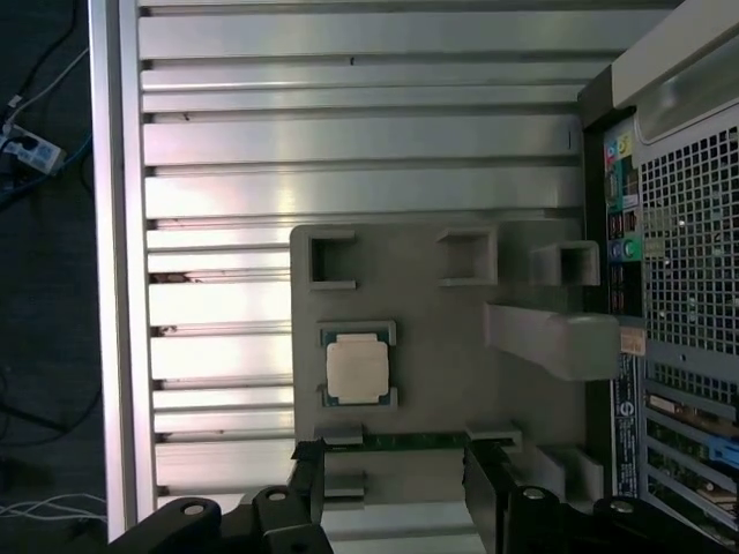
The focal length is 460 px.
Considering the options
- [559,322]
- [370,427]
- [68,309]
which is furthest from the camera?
[68,309]

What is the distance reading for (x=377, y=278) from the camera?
334 mm

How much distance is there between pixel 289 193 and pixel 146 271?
0.397 ft

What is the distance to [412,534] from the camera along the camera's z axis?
34.3cm

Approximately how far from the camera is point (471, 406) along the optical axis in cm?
33.6

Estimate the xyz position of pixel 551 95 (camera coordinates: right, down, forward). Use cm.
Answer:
(13.8, -14.2, 34.3)

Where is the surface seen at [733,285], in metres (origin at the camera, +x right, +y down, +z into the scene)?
(0.177, 0.001, 0.219)

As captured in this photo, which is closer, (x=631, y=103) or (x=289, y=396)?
(x=631, y=103)

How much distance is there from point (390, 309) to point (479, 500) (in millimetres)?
212

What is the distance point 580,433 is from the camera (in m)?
0.338

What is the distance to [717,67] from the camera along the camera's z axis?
0.737ft

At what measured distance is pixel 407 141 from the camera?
1.117 feet

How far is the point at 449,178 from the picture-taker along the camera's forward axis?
342 mm

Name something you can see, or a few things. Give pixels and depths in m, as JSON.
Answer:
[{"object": "tray", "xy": [462, 382], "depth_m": 0.336}, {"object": "cpu", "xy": [356, 369], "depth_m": 0.319}, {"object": "case wall", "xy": [681, 231], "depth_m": 0.255}]

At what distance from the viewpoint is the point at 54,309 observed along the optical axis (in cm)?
112.3

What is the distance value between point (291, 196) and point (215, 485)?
0.223 metres

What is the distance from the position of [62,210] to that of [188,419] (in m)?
1.036

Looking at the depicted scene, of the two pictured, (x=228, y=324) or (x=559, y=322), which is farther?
(x=228, y=324)
